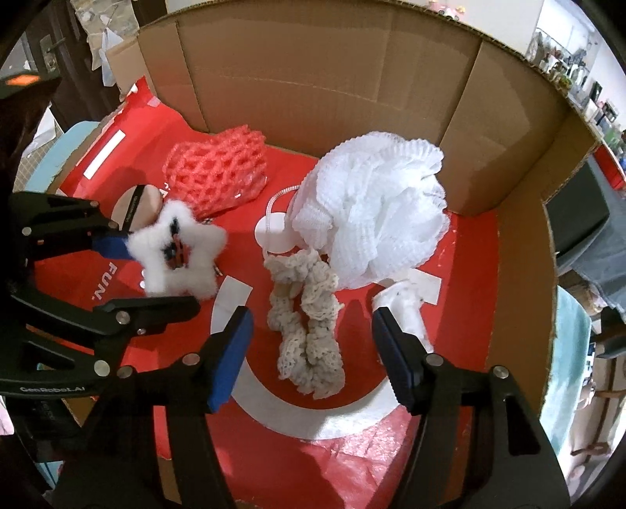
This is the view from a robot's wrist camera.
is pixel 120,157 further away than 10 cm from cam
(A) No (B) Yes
(B)
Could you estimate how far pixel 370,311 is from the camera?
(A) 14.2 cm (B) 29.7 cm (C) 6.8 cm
(A)
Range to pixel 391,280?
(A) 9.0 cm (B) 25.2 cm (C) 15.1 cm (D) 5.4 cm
(C)
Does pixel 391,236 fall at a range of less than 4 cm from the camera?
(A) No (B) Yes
(A)
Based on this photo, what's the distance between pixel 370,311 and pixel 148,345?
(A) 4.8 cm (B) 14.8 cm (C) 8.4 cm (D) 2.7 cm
(B)
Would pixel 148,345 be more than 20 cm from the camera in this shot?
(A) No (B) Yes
(A)
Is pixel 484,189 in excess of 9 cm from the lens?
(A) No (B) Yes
(B)
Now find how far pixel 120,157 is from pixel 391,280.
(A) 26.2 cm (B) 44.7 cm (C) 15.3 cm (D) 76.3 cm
(A)
